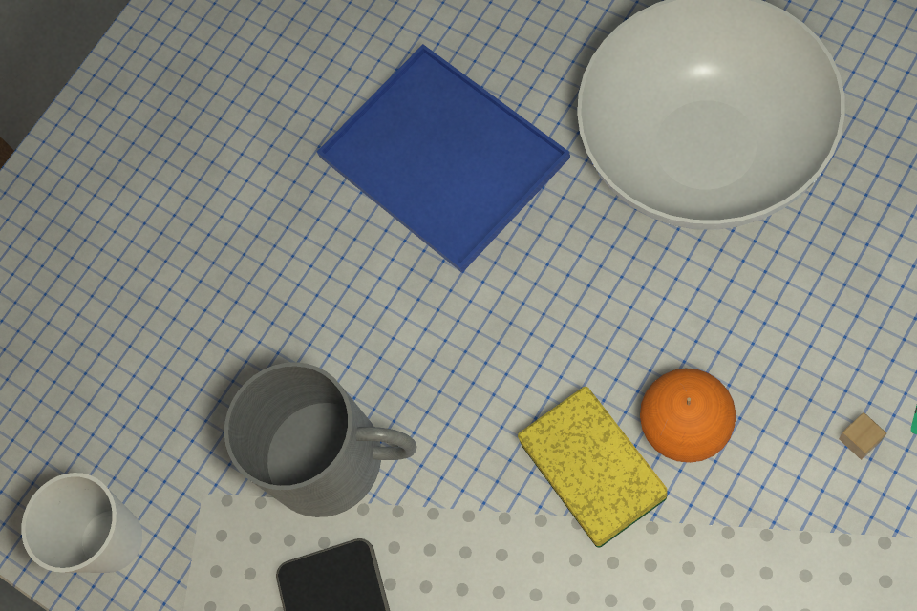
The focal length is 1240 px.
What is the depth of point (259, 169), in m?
1.05
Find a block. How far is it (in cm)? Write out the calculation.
Location: (863, 435)
Edge pixels: (849, 448), (875, 423)
Span in the image = √((875 − 849)² + (448 − 423)²) = 36 px
Physical span ≈ 2.6 cm
Distance = focal length × physical span ÷ span in the image = 1240 × 2.6 ÷ 36 = 89.6 cm
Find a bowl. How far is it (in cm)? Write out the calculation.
Location: (711, 111)
Edge pixels: (578, 115), (844, 115)
Span in the image = 844 − 578 = 266 px
Physical span ≈ 19.8 cm
Distance = focal length × physical span ÷ span in the image = 1240 × 19.8 ÷ 266 = 92.3 cm
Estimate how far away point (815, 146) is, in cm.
94.6
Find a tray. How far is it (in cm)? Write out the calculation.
Location: (443, 157)
Edge pixels: (393, 216), (491, 95)
Span in the image = √((491 − 393)² + (216 − 95)²) = 156 px
Physical span ≈ 13.3 cm
Distance = focal length × physical span ÷ span in the image = 1240 × 13.3 ÷ 156 = 105.7 cm
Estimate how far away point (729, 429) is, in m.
0.87
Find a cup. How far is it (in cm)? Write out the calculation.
Location: (79, 527)
Edge pixels: (22, 522), (138, 522)
Span in the image = 138 − 22 = 116 px
Physical span ≈ 8.3 cm
Distance = focal length × physical span ÷ span in the image = 1240 × 8.3 ÷ 116 = 88.7 cm
